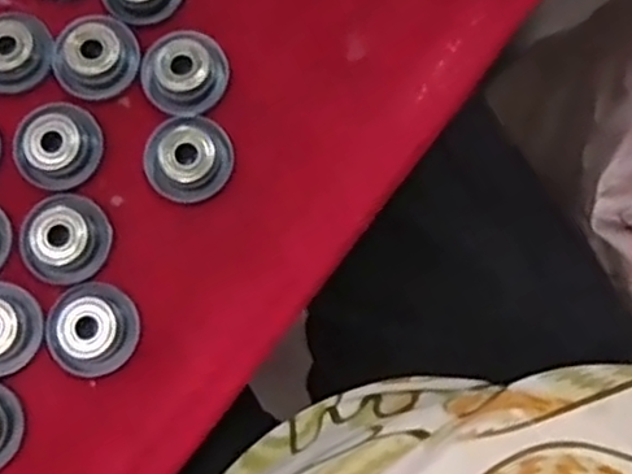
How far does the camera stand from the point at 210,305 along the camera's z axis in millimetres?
320

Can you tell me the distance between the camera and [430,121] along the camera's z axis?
33.8 cm

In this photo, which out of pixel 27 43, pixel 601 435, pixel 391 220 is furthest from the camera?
pixel 391 220

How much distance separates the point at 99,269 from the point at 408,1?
0.16 m

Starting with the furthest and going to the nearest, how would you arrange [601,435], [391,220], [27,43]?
[391,220] > [27,43] > [601,435]

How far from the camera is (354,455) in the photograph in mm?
323

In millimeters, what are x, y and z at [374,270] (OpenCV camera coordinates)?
(29, 17, 426)

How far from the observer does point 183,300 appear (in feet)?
1.04

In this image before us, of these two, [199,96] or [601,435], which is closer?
[601,435]

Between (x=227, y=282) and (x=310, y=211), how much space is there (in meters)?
0.04

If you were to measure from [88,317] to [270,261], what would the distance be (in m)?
0.07

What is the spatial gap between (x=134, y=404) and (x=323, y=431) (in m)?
0.13

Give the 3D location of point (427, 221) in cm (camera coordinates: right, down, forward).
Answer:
(5.5, -0.8, 41.4)

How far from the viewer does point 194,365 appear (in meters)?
0.32

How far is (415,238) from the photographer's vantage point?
0.42 metres

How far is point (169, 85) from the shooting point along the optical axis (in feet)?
1.03

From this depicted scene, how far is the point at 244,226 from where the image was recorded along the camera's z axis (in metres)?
0.32

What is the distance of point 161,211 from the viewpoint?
318 millimetres

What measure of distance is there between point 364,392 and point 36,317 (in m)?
0.18

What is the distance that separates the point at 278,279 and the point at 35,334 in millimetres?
93

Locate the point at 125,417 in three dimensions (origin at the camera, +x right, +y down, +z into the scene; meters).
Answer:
(-0.070, 0.066, 0.308)

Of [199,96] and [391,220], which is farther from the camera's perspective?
[391,220]
